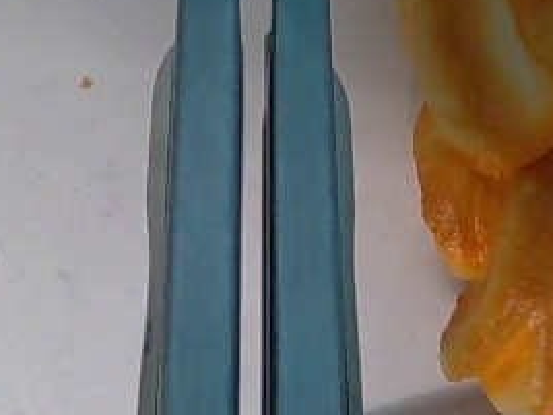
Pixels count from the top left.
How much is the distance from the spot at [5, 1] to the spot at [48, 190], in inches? Around 1.6 in, point to point.
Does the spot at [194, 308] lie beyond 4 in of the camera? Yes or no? No
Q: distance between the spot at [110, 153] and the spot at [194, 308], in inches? It comes to 3.8 in.
